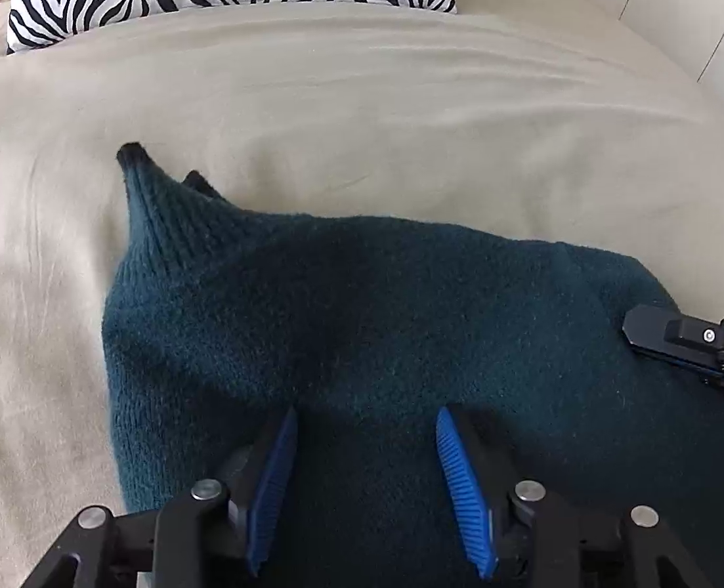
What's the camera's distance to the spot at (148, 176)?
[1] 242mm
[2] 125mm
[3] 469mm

[2] 125mm

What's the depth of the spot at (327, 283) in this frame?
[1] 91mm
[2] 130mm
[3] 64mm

[2] 130mm

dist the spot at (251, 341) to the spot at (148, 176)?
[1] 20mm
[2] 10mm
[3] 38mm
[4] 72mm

[4] 72mm

